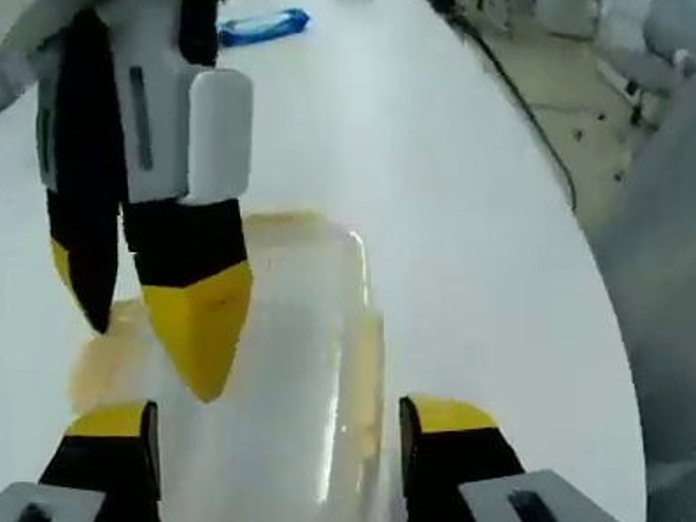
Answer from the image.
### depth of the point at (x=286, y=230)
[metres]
0.28 m.

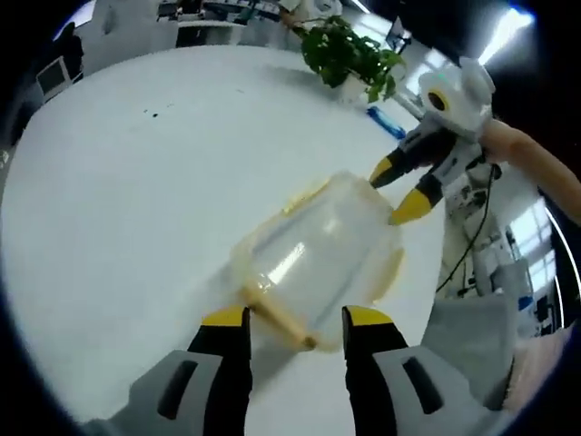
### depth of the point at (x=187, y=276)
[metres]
0.16 m.

